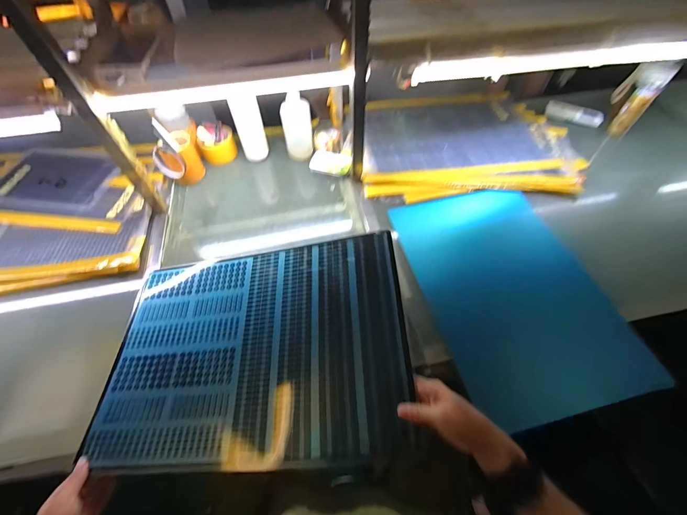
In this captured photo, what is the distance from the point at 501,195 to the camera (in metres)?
0.78

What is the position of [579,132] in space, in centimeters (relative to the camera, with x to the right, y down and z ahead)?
(84.2, -44.5, 109.2)

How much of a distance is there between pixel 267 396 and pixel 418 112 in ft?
3.06

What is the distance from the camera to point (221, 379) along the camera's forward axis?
1.621 feet

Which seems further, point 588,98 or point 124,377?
point 588,98

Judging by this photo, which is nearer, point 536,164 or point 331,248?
point 331,248

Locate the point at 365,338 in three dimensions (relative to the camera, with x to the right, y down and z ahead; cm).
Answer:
(3.4, 12.5, 47.3)

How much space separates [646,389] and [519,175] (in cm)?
52.5

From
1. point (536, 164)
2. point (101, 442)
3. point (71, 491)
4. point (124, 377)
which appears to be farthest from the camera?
point (536, 164)

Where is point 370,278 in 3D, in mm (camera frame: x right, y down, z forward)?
(47, 35, 523)

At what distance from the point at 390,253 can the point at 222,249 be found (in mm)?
666

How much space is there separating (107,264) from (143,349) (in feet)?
0.74

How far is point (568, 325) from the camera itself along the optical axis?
63.0 centimetres

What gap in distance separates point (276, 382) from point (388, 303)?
21.4 cm

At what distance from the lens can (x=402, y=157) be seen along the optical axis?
88.2cm

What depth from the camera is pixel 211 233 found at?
0.73 metres

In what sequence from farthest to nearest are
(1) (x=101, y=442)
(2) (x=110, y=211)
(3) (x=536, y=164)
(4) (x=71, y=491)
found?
1. (3) (x=536, y=164)
2. (2) (x=110, y=211)
3. (1) (x=101, y=442)
4. (4) (x=71, y=491)

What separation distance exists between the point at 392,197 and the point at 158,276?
1.861 ft

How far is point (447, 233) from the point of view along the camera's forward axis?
0.90 m

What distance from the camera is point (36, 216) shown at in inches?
28.39

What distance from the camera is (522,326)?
28.80 inches

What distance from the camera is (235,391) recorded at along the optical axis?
480 mm

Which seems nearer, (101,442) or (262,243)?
(101,442)
